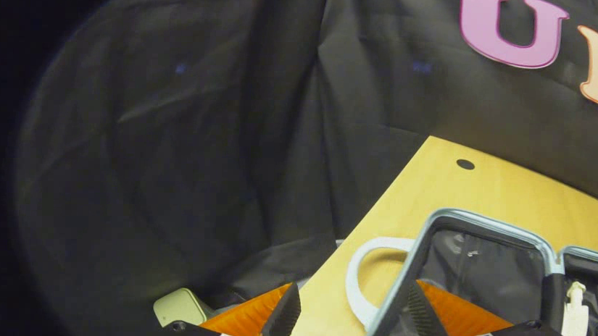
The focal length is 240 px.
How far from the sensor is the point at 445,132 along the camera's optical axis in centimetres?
59.7

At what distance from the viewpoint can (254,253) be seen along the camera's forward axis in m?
0.831

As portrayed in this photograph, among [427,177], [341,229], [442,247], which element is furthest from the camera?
[341,229]

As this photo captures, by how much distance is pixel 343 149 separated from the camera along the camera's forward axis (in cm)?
82.5

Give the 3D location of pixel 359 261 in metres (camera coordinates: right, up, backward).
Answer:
(0.066, -0.121, -0.238)

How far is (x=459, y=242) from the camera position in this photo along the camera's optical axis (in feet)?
0.838

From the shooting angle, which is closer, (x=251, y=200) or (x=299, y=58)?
(x=299, y=58)

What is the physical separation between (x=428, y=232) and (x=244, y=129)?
0.501 metres

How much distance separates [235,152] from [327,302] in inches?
18.46

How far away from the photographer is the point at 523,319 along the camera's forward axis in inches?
4.32

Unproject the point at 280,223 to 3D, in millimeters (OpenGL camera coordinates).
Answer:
(-79, -240, -878)

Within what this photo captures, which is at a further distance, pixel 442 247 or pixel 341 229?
pixel 341 229

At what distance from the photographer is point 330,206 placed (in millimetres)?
969

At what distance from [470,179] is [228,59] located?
0.642 metres

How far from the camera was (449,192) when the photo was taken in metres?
0.410

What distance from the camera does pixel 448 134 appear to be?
594 millimetres

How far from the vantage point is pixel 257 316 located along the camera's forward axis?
0.090 meters

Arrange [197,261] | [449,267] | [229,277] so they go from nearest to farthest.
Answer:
[449,267] < [197,261] < [229,277]

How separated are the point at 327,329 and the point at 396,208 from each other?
27.3 cm

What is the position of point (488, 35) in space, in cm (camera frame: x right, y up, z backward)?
(44.0, 42.3, -35.1)

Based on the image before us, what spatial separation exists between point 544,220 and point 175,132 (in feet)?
2.743

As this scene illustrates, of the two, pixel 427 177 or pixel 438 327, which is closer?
pixel 438 327

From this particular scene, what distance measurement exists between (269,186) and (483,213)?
61.7 cm
